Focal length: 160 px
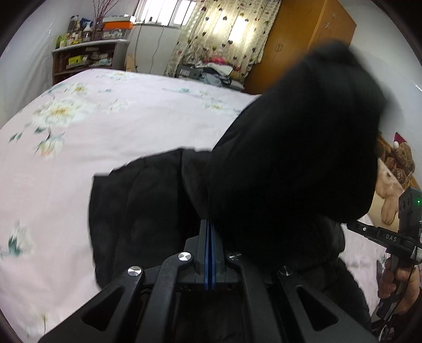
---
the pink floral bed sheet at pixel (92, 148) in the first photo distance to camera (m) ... 0.28
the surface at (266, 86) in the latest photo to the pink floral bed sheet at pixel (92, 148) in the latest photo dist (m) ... 1.68
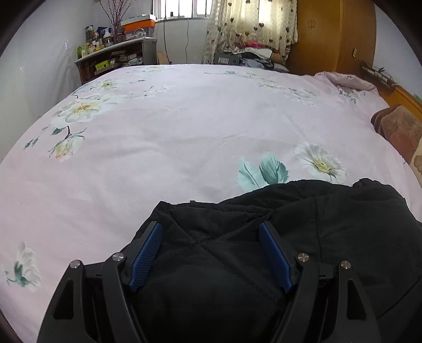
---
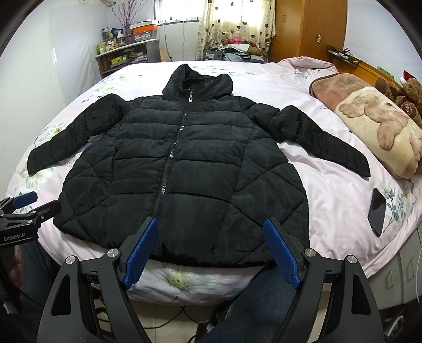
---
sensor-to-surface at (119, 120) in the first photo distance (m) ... 0.37
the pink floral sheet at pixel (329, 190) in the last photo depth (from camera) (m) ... 0.31
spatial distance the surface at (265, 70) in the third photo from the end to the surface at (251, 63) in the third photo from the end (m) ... 0.24
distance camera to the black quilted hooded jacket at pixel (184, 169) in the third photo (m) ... 0.30
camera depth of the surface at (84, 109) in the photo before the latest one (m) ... 0.29
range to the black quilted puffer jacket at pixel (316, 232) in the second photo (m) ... 0.13
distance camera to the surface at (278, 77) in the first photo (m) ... 1.23
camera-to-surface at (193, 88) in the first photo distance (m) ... 0.81
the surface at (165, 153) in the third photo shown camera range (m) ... 0.33
